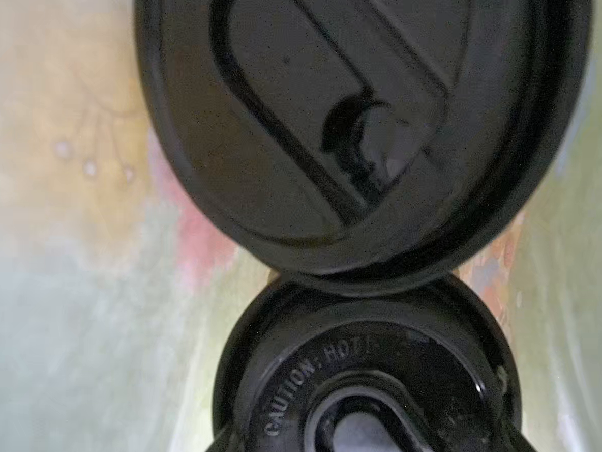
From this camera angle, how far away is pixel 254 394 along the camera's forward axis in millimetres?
87

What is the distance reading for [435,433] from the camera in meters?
0.079

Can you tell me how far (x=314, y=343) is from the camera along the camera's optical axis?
0.085 meters

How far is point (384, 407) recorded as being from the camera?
0.263ft

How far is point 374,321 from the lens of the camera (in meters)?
0.082

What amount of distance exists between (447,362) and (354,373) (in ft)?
0.076

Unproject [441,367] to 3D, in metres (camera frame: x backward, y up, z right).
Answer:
(-0.079, -0.033, 0.035)

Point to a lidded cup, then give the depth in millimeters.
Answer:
(362, 396), 82 millimeters

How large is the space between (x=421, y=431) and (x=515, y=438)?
0.83 inches

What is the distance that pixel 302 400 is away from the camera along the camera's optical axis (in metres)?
0.086

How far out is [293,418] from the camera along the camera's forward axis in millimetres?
86

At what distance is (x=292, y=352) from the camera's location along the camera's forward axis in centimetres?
8.6

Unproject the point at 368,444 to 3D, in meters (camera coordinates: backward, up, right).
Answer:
(-0.081, -0.050, 0.017)
